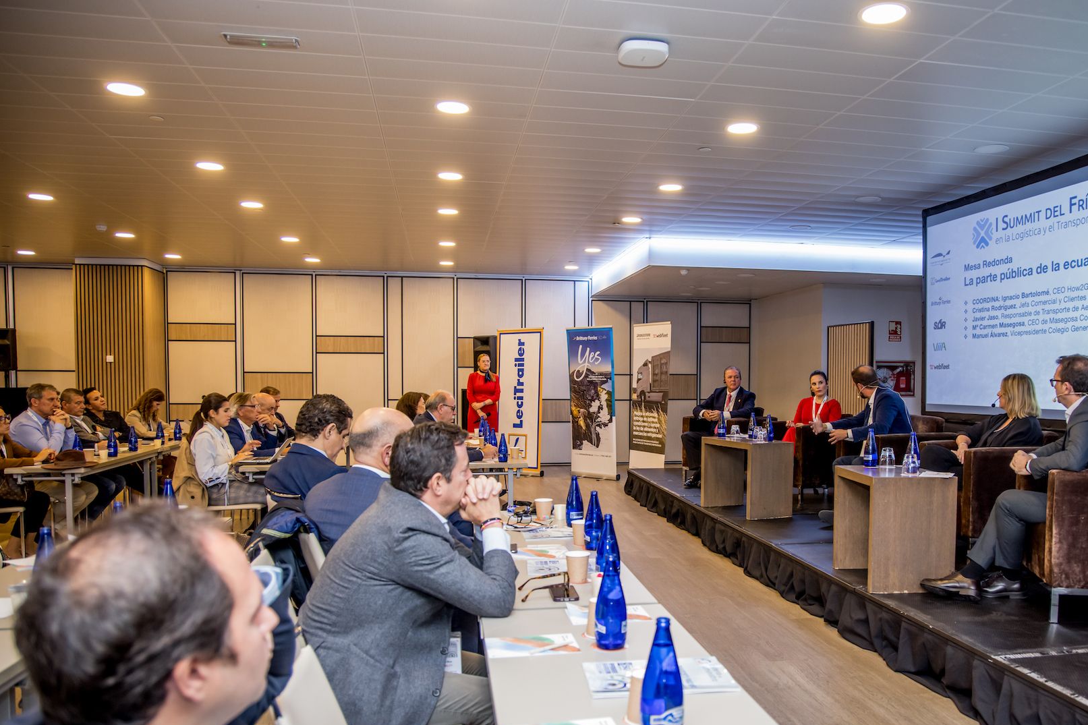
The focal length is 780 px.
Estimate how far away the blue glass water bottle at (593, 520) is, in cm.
331.6
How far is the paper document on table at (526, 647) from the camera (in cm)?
201.2
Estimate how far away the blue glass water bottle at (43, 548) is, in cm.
240.6
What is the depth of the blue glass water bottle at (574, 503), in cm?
379.7
